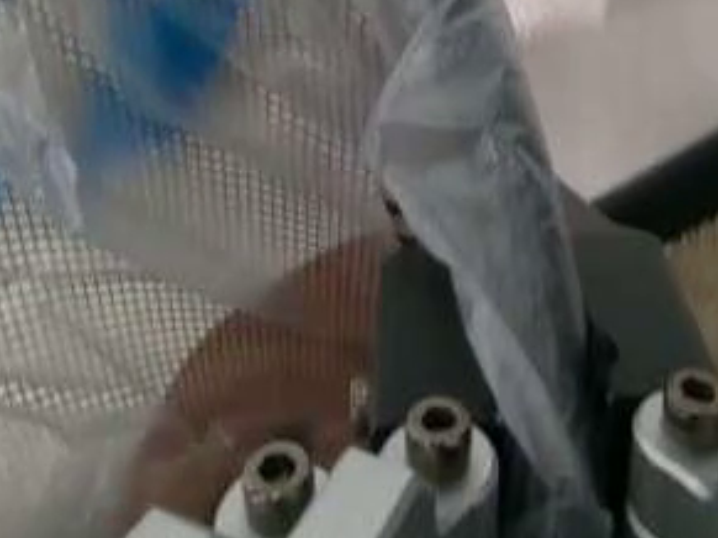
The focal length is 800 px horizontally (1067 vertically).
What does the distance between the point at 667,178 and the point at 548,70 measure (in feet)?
0.339

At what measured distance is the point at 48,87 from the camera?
7.48 inches

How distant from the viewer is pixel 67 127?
0.193 meters

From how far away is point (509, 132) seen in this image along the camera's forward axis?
3.94 inches

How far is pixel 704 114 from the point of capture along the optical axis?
46.5 centimetres

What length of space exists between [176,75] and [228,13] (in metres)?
0.021

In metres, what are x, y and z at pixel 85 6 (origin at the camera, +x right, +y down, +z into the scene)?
(-0.060, -0.044, 0.181)

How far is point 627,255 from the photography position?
0.108m

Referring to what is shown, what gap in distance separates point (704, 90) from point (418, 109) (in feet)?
1.333

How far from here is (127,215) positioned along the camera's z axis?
0.201 meters

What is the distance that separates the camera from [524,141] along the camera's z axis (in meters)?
0.101

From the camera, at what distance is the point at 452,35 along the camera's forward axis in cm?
10.4

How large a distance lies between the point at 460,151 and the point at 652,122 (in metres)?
0.404

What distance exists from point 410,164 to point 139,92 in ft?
0.336

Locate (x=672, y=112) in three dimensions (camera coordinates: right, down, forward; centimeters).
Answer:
(18.7, -7.0, 46.3)

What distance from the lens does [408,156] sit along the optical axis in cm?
10.7

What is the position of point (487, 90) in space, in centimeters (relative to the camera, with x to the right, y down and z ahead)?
(1.6, -1.7, 10.1)
